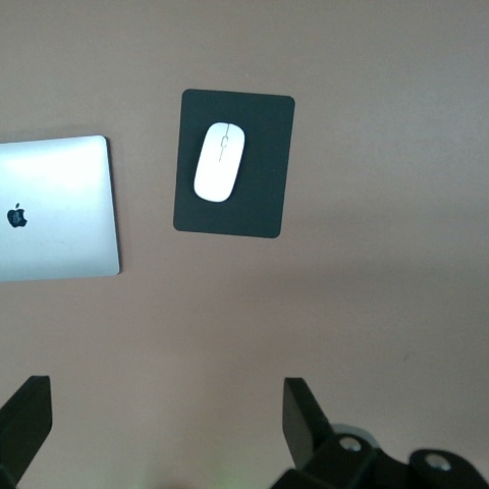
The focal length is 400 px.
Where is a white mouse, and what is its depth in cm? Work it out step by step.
Location: (221, 153)
Opposite edges: (210, 200), (229, 123)
Size in the image = sqrt((229 - 210)**2 + (200 - 123)**2) = 79 px
True size ~ 11.2 cm
Depth = focal length * true size / size in the image = 400 * 11.2 / 79 = 56.7 cm
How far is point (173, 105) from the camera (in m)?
0.578
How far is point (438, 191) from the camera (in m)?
0.587
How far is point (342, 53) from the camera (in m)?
0.557
